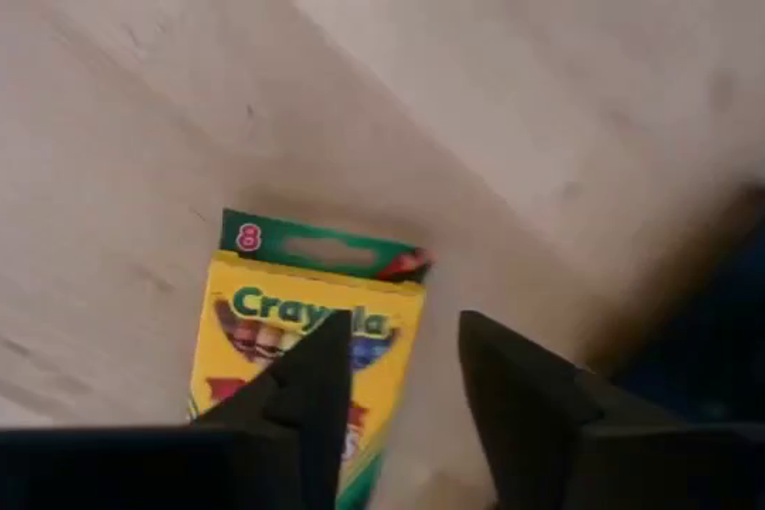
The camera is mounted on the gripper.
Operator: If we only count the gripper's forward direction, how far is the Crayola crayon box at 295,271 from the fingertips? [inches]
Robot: About 1.7 inches.
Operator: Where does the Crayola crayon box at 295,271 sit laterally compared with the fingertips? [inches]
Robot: 1.3 inches left.
